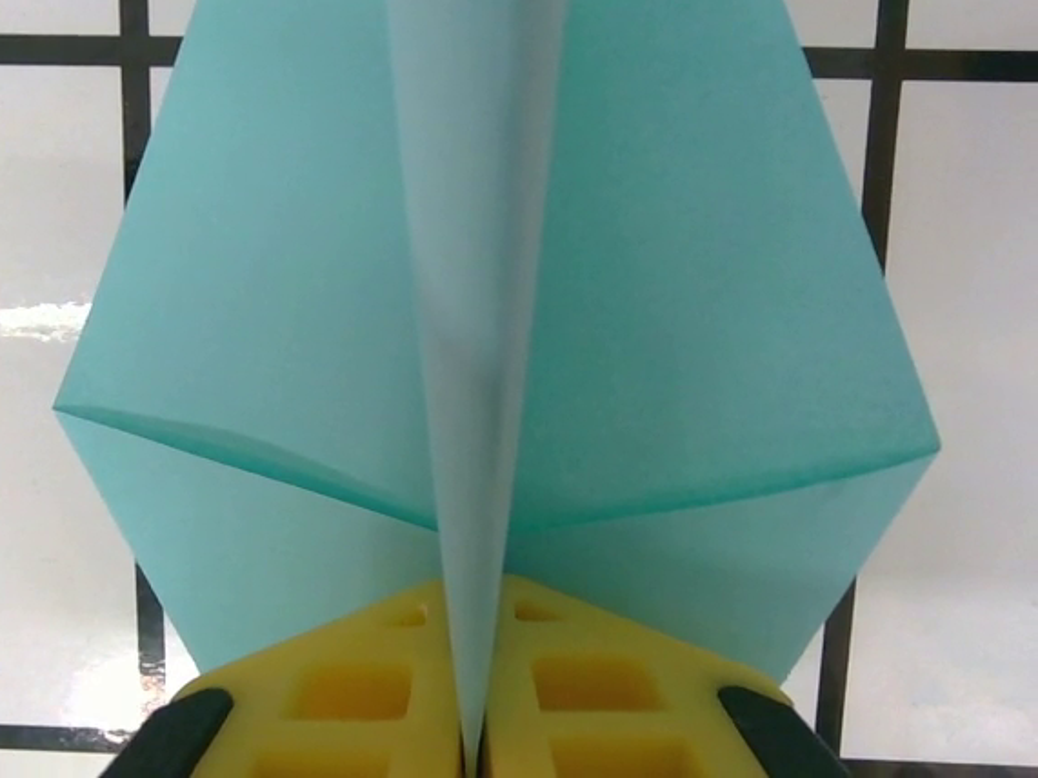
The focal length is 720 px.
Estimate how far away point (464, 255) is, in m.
0.093
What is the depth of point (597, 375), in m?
0.091
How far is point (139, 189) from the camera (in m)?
0.093
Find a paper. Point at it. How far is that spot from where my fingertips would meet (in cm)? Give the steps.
Where the fingertips would meet: pixel (471, 614), depth ≈ 9.3 cm
Paper: pixel (340, 349), depth ≈ 9.3 cm
Forward = object depth − fingertip depth = 9.3 − 9.3 = 0.0 cm
Right of the fingertips ≈ -1.7 cm
Down from the fingertips ≈ -3.4 cm
Total distance = √(forward² + right² + down²) = √(0.0² + (-1.7)² + (-3.4)²) = 3.8 cm
